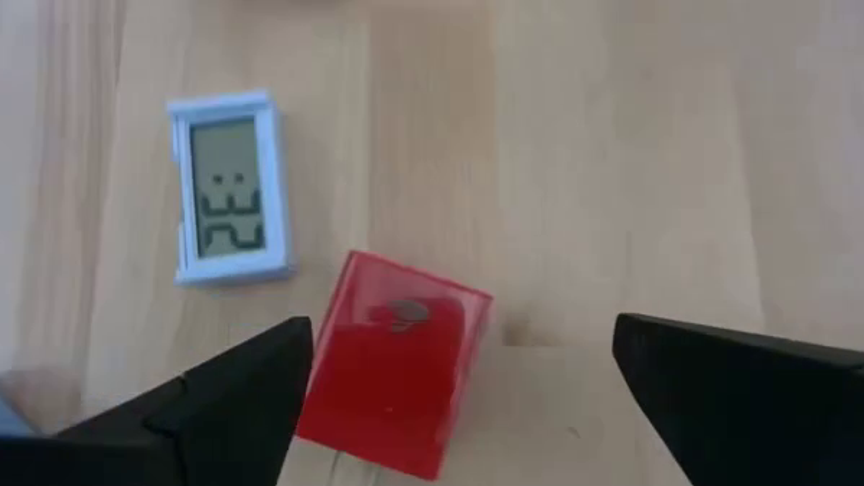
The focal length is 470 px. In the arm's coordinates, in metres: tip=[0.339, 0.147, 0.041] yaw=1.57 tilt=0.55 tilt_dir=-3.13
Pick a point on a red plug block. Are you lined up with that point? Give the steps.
Red plug block: at (395, 359)
Going straight down, the gripper lands at: (461, 340)
Offset right in the image ≈ -0.019 m
Offset up in the image ≈ -0.006 m
Image right, in the arm's axes = (cos(yaw), sin(yaw)) = (cos(1.57), sin(1.57)) = (0.001, 1.000)
Image up, in the arm's axes = (-sin(yaw), cos(yaw)) = (-1.000, 0.001)
Move = offset right × image right + offset up × image up = -0.019 × (0.001, 1.000) + (-0.006) × (-1.000, 0.001) = (0.006, -0.019) m
Goal = tip + move = (0.339, 0.147) + (0.006, -0.019) = (0.345, 0.128) m
Distance to move = √(0.006² + (-0.019)²) = 0.01992 m
Lined up (within 0.02 m)? 0.01992 < 0.02, so yes
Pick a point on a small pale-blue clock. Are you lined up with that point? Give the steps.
Small pale-blue clock: at (228, 188)
Going straight down, the gripper lands at: (461, 340)
Offset right in the image ≈ -0.076 m
Offset up in the image ≈ 0.049 m
Image right, in the arm's axes = (cos(yaw), sin(yaw)) = (cos(1.57), sin(1.57)) = (0.001, 1.000)
Image up, in the arm's axes = (-sin(yaw), cos(yaw)) = (-1.000, 0.001)
Move = offset right × image right + offset up × image up = -0.076 × (0.001, 1.000) + 0.049 × (-1.000, 0.001) = (-0.049, -0.076) m
Goal = tip + move = (0.339, 0.147) + (-0.049, -0.076) = (0.290, 0.071) m
Distance to move = √((-0.049)² + (-0.076)²) = 0.090 m
Lined up (within 0.02 m)? 0.090 ≥ 0.02, so no
